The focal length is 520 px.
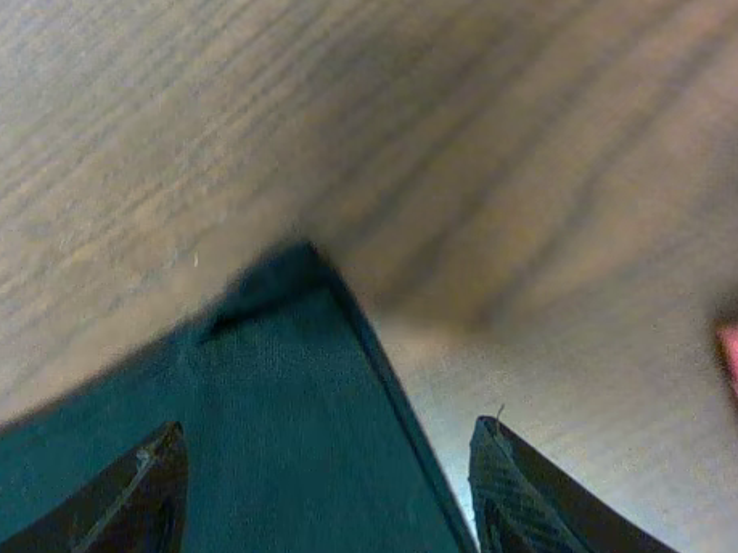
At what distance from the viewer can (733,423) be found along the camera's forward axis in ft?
0.465

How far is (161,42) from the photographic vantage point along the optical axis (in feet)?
0.567

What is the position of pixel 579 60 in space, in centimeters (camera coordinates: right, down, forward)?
(5.9, -6.1, 15.1)

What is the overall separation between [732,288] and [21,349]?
0.730ft

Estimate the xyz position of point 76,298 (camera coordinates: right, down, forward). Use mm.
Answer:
(-102, 8, 174)

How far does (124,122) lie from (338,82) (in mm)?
76

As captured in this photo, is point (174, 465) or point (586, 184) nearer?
point (174, 465)

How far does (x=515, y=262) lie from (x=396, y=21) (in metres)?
0.082

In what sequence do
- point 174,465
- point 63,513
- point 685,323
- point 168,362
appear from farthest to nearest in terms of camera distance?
point 168,362 > point 685,323 > point 174,465 > point 63,513

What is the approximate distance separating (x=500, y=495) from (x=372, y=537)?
8.6cm

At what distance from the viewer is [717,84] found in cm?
14.6

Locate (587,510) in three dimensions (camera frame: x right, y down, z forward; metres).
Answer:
(0.026, 0.028, 0.065)

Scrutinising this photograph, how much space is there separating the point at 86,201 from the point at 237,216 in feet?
0.190

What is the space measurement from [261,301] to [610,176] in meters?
0.107

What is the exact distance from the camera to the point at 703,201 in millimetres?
145

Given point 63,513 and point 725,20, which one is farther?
point 725,20

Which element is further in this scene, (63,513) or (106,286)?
(106,286)

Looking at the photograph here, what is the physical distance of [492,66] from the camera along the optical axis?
0.509 feet

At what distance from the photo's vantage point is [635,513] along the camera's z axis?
144mm

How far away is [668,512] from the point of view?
0.469 feet

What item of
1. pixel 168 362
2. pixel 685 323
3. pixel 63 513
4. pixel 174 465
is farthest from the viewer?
pixel 168 362

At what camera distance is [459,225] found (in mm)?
155

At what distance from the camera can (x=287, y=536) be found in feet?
0.520
